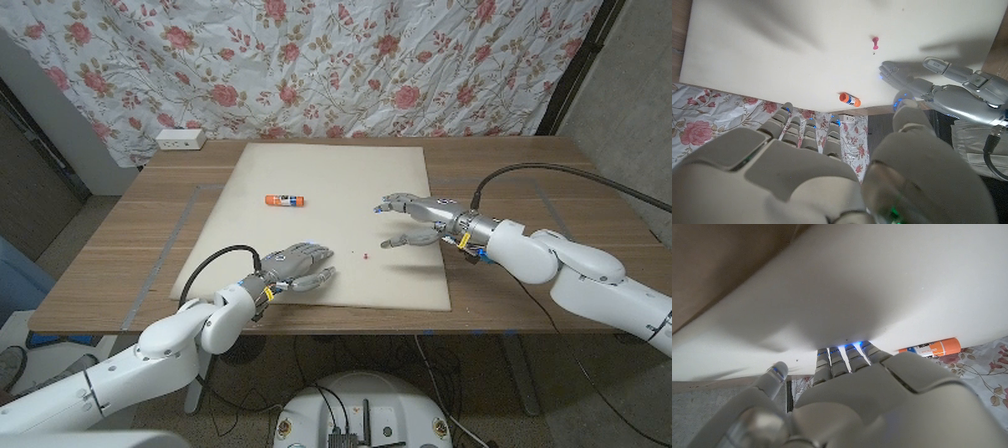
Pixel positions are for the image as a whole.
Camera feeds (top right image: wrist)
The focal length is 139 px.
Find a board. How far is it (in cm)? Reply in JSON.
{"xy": [808, 43], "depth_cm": 21.3}
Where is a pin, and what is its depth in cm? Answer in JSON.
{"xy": [875, 43], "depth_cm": 20.5}
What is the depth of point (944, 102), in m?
0.215
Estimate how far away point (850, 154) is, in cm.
101.3
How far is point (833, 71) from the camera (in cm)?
30.2
